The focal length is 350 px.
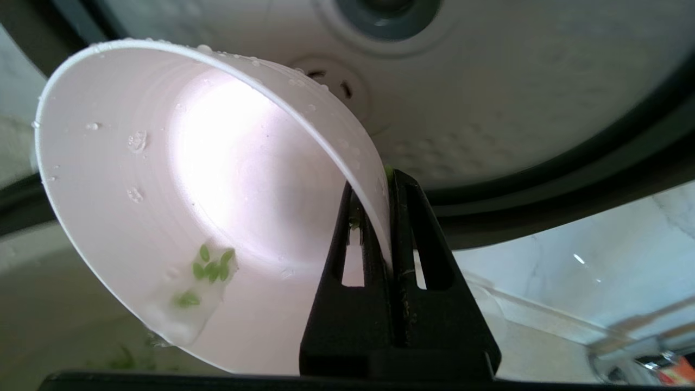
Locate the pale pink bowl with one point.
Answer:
(179, 180)

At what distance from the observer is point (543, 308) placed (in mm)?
509

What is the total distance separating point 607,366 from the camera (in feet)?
1.686

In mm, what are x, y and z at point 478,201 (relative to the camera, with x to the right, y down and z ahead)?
(70, 3, 188)

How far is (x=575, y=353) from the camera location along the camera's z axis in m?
0.536

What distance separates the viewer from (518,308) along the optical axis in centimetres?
50.9

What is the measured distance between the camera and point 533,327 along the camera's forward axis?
1.737ft

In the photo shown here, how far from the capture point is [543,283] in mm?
479

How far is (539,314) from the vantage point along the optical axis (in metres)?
0.515

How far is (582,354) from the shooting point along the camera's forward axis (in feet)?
1.769
